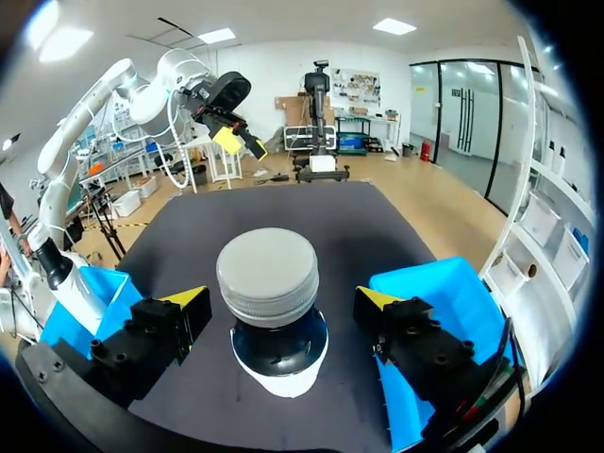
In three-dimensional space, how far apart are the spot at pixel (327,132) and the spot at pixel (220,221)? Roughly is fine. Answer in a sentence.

The vector from the spot at pixel (327,132) to the spot at pixel (220,221) has a length of 3.3 m.

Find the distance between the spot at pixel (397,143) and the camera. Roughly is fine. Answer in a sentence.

The estimated depth of the spot at pixel (397,143) from the camera is 3.8 m.

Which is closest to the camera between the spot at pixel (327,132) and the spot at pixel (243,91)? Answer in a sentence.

Of the spot at pixel (327,132) and the spot at pixel (243,91), the one in front from the camera's view is the spot at pixel (243,91).

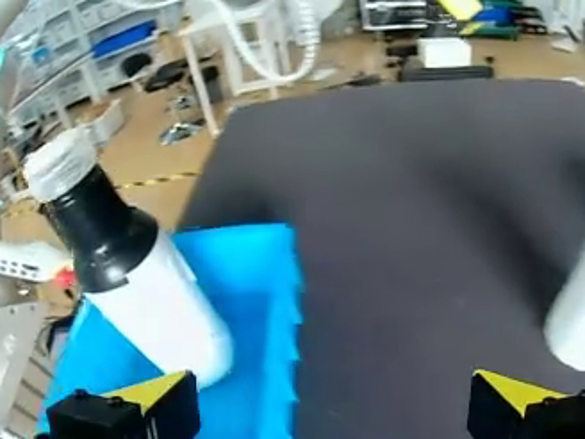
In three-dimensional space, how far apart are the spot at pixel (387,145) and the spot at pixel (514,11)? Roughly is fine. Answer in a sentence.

The vector from the spot at pixel (387,145) to the spot at pixel (514,11) has a length of 3.9 m.

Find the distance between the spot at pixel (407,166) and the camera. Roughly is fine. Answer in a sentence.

The estimated depth of the spot at pixel (407,166) from the camera is 0.4 m.

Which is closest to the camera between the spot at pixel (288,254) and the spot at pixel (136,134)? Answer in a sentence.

Of the spot at pixel (288,254) and the spot at pixel (136,134), the one in front from the camera's view is the spot at pixel (288,254).

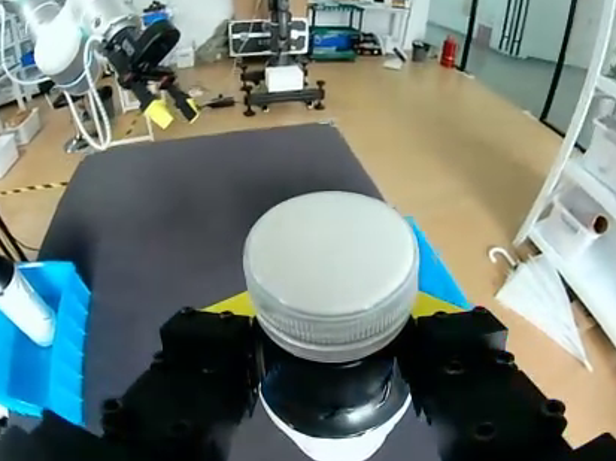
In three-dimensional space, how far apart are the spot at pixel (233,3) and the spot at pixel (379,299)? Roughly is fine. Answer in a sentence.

The vector from the spot at pixel (233,3) to the spot at pixel (379,299) has a length of 4.3 m.

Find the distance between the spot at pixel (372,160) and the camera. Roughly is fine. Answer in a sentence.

The estimated depth of the spot at pixel (372,160) from the camera is 2.1 m.

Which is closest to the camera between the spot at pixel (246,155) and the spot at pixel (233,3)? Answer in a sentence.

Of the spot at pixel (246,155) and the spot at pixel (233,3), the one in front from the camera's view is the spot at pixel (246,155).

